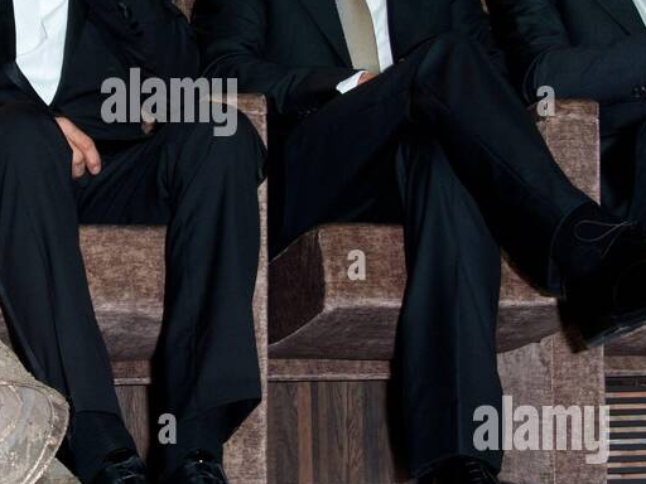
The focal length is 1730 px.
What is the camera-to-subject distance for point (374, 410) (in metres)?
2.69

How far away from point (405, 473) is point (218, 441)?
26.2 inches

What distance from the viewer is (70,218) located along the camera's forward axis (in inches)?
79.9

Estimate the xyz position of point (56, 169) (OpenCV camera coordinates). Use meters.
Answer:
(-0.32, -0.09, 2.04)

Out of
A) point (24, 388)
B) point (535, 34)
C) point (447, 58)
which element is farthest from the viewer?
point (535, 34)

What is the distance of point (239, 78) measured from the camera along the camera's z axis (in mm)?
2458

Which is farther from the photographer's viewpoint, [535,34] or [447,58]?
[535,34]

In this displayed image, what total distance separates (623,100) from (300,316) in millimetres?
619

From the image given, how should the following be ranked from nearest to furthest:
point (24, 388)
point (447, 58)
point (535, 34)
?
point (24, 388) → point (447, 58) → point (535, 34)

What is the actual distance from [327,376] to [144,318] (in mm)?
405

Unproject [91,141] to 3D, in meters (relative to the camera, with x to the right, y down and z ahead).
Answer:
(-0.30, -0.13, 2.23)

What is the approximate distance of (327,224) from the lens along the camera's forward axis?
2326 millimetres

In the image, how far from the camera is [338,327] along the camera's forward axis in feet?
7.65

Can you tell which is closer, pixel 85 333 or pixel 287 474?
pixel 85 333

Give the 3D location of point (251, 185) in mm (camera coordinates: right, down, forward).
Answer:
(-89, -70, 2162)

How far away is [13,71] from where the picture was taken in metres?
2.36

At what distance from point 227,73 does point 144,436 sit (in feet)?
1.81

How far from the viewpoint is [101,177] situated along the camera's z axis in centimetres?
229

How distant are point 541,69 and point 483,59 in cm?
36

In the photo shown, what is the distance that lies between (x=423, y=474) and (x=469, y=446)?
0.07 meters

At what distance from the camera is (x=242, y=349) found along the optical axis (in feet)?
6.74

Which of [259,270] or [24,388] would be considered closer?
[24,388]

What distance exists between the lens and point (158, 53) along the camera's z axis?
7.81 feet
